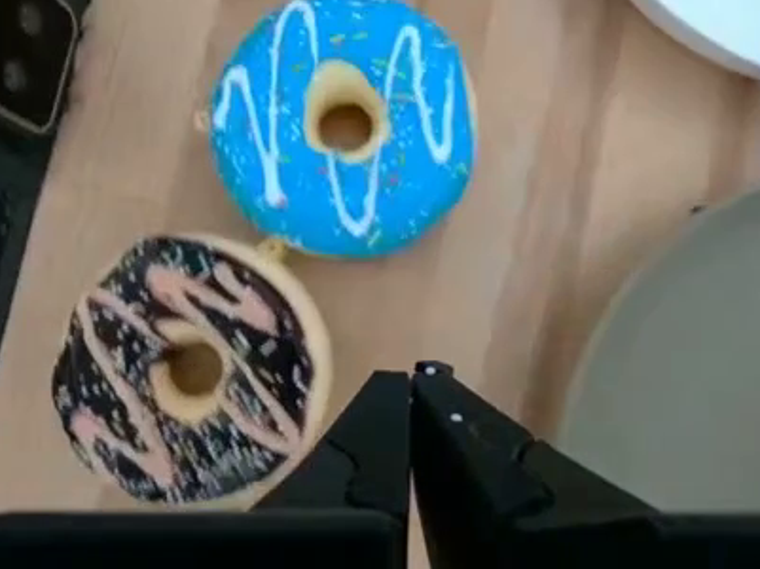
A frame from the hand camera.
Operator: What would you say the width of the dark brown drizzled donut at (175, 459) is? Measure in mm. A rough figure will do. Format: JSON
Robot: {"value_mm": 71}
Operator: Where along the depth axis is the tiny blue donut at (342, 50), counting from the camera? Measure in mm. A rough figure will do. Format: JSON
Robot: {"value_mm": 176}
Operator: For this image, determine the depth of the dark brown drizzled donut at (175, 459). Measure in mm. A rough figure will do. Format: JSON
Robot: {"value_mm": 171}
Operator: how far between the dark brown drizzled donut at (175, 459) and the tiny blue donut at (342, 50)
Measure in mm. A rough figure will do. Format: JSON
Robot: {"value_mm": 125}
